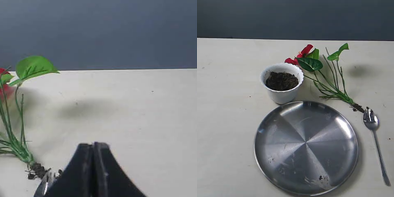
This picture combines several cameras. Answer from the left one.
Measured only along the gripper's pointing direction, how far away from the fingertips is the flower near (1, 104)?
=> 0.350m
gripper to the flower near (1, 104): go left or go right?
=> left
